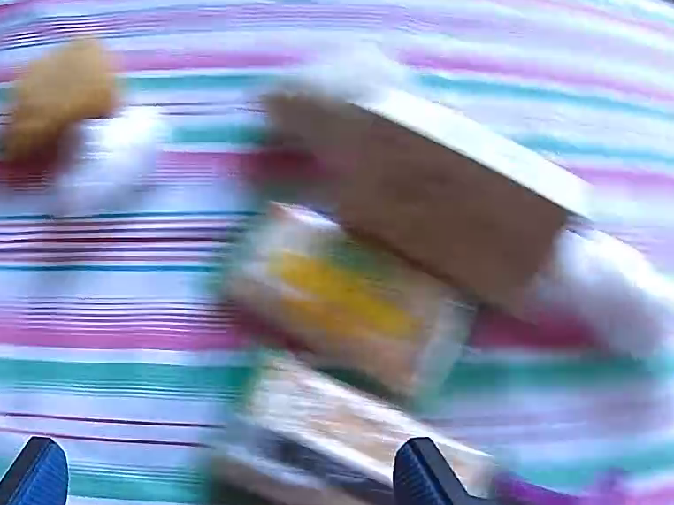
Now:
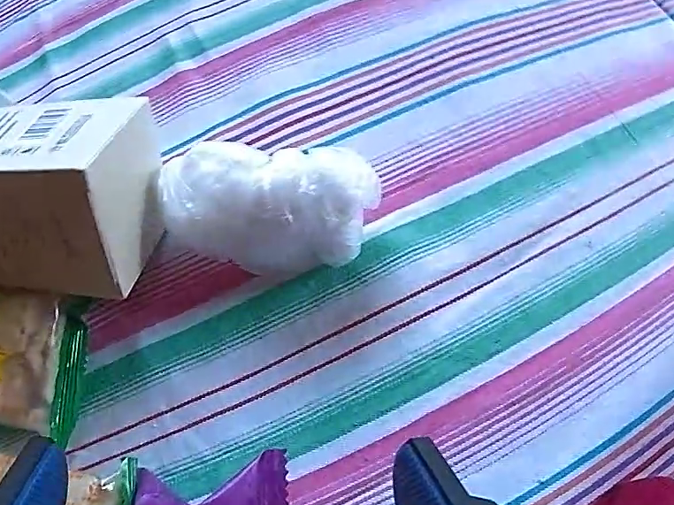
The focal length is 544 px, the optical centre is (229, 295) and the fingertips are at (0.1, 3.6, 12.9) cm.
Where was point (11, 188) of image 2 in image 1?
[499, 191]
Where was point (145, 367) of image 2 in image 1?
[501, 376]
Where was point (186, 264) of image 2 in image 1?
[548, 313]
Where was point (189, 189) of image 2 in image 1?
[596, 264]
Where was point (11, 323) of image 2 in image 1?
[417, 293]
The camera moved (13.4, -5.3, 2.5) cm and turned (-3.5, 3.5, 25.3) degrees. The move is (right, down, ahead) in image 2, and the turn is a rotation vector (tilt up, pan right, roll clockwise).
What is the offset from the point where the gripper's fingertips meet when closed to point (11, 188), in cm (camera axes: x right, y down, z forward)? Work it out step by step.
Same point in image 1: (499, 191)
Lens distortion: too large to triangulate
Depth ≈ 15.8 cm
Right of the camera ≈ -6.8 cm
Down from the camera ≈ -3.3 cm
Offset = (right, down, depth) − fingertips = (-6.8, -3.3, 15.8) − (0.1, 3.6, 12.9) = (-6.9, -6.9, 2.9) cm
Between the fingers? no
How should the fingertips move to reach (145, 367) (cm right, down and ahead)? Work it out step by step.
Same point in image 1: (501, 376)
Lens distortion: too large to triangulate
Depth ≈ 19.2 cm
Right of the camera = (x − centre x) × depth / focal length = (145 − 229) × 19.2 / 544 = -3.0 cm
Down from the camera = (y − centre y) × depth / focal length = (367 − 295) × 19.2 / 544 = 2.5 cm
Offset = (right, down, depth) − fingertips = (-3.0, 2.5, 19.2) − (0.1, 3.6, 12.9) = (-3.1, -1.1, 6.3) cm
Between the fingers? no
